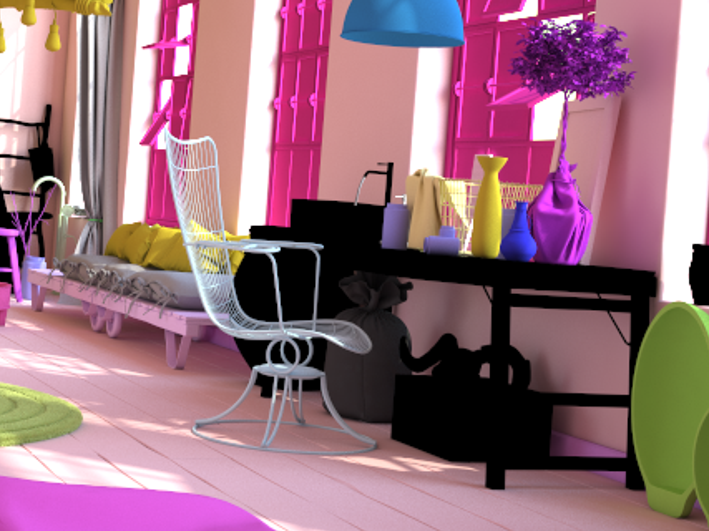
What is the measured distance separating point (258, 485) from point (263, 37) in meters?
5.09

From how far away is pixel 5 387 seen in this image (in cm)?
645

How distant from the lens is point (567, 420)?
6171mm

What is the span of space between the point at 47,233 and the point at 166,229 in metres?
4.64

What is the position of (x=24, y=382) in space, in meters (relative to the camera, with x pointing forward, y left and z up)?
(7.04, 1.60, -0.57)

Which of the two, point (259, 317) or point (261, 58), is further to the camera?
point (261, 58)

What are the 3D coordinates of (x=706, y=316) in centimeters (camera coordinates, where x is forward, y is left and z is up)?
(513, -117, -17)

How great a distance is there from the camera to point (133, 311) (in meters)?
8.86

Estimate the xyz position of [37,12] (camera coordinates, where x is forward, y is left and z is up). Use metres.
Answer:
(13.75, 3.02, 2.42)

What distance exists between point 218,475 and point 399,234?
5.71 ft

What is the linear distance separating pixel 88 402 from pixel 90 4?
11.5 ft

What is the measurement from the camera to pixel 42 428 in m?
5.51

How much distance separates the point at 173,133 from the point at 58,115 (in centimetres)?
276

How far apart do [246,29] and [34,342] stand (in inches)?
98.9

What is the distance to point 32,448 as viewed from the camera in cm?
528

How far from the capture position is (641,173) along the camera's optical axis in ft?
19.0

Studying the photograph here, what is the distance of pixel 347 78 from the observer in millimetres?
8207

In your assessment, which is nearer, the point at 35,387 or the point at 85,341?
the point at 35,387

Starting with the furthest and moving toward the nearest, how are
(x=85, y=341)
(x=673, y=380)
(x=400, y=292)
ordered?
(x=85, y=341) → (x=400, y=292) → (x=673, y=380)

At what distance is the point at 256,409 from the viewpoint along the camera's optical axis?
22.5 feet

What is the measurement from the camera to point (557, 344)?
20.5 feet

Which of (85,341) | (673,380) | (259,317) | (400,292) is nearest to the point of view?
(673,380)
